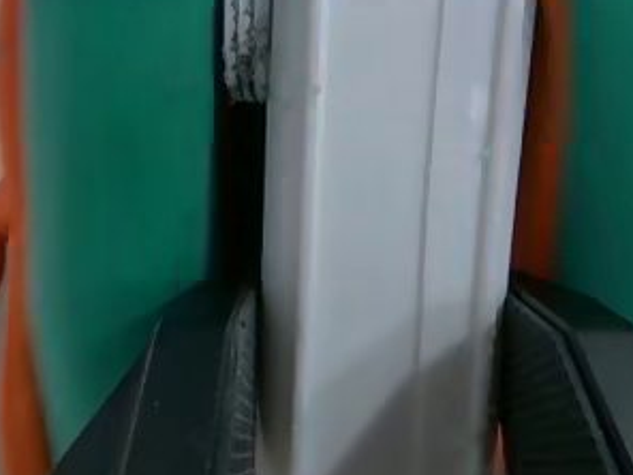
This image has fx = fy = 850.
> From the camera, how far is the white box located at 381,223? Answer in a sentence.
The camera sees the white box located at 381,223 at a depth of 8.3 centimetres.
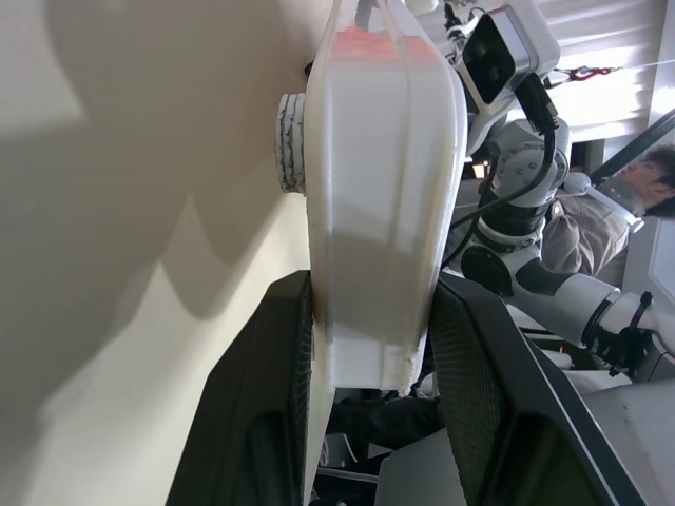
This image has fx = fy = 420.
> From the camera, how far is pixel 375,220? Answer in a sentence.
The camera sees pixel 375,220 at a depth of 7.8 centimetres.
